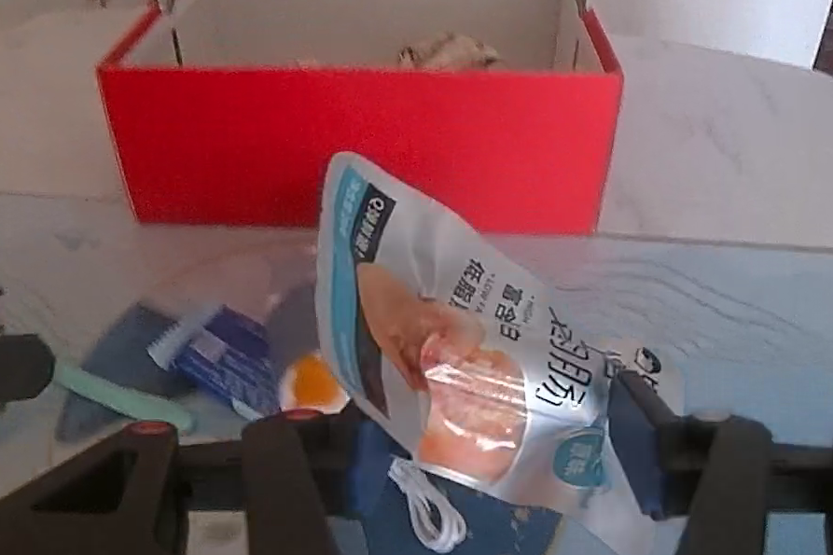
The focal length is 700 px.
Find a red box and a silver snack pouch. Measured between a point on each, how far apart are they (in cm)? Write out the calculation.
Red box: pixel (232, 92), depth ~ 32.1 cm
Silver snack pouch: pixel (450, 345), depth ~ 12.3 cm
Offset in the image plane ~ 15.3 cm
Depth offset = 32.1 - 12.3 = 19.8 cm
Distance = sqrt(offset in the image plane**2 + depth offset**2) = sqrt(15.3**2 + 19.8**2) = 25.0 cm
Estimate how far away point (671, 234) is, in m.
0.411
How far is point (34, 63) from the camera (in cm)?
52.3
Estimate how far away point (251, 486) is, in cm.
7.4
